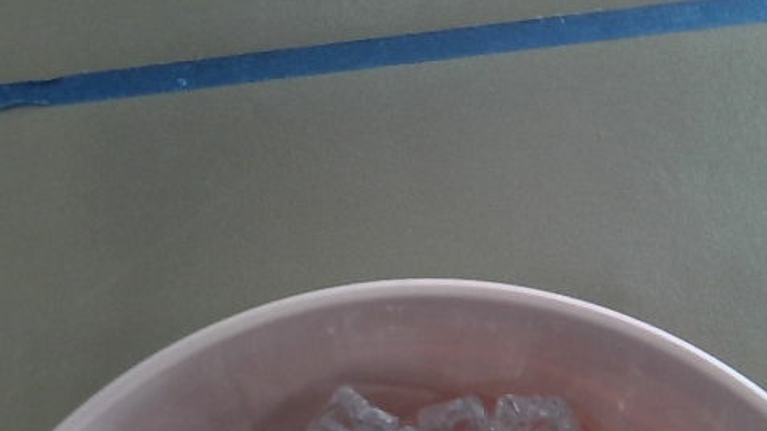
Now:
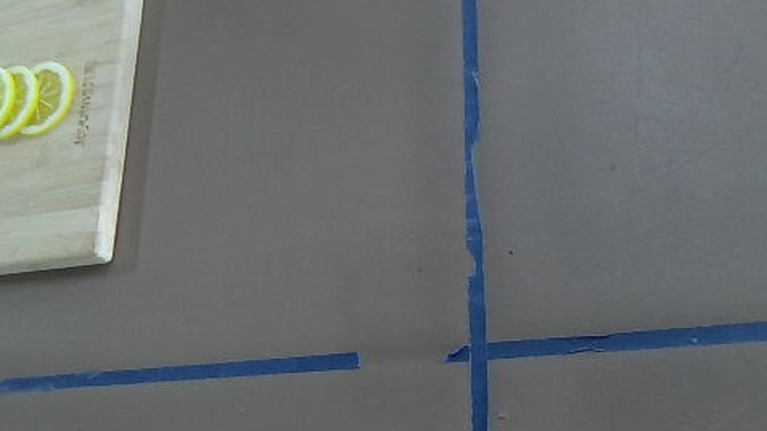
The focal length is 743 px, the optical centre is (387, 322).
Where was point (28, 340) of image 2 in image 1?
out of view
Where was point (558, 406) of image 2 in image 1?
out of view
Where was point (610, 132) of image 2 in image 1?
out of view
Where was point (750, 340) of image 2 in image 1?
[260, 78]
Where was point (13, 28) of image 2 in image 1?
out of view
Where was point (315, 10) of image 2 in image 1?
out of view
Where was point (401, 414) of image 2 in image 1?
out of view
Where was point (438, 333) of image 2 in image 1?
out of view
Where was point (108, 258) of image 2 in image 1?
out of view
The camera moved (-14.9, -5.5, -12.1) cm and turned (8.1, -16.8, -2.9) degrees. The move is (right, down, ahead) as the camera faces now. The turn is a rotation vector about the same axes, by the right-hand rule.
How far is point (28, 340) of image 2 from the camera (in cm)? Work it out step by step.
Match in image 1: out of view, so can't triangulate
Depth by eye ≈ 52.5 cm
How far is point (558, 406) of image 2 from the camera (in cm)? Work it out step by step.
Match in image 1: out of view, so can't triangulate
Depth by eye ≈ 40.1 cm
